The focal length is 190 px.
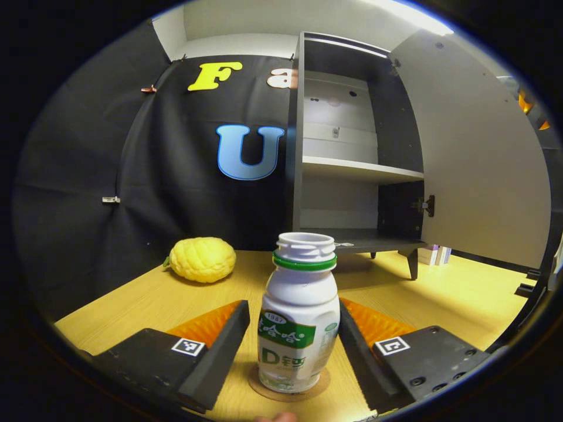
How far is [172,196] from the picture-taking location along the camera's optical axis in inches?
29.67

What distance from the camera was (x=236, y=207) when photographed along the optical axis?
0.802m

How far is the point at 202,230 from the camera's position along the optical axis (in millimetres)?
782

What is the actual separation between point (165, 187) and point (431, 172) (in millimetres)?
1000

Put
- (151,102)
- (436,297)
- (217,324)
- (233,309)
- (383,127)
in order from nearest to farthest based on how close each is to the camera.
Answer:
1. (217,324)
2. (233,309)
3. (436,297)
4. (383,127)
5. (151,102)

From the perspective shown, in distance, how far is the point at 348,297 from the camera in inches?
14.89

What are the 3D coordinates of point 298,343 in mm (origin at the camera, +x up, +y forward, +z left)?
(-95, 90, -10)

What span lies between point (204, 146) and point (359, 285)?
2.854 ft

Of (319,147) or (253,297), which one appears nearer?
(253,297)

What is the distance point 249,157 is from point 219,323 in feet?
2.610

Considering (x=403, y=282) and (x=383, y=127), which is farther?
(x=383, y=127)

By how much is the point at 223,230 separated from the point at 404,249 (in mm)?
697

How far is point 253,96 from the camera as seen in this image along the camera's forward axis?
802mm

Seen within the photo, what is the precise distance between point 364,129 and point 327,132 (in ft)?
0.567

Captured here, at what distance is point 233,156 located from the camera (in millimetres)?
790

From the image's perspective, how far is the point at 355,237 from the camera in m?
0.484

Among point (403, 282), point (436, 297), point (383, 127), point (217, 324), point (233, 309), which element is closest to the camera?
point (217, 324)

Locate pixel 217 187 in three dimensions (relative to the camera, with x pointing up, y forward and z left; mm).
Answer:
(119, 787, 283)

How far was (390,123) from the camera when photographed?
538 mm

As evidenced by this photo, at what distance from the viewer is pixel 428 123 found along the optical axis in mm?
333

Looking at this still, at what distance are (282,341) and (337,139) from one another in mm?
721

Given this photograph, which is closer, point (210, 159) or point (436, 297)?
point (436, 297)

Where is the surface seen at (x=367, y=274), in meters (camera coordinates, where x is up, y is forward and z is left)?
(-0.226, 0.511, -0.267)
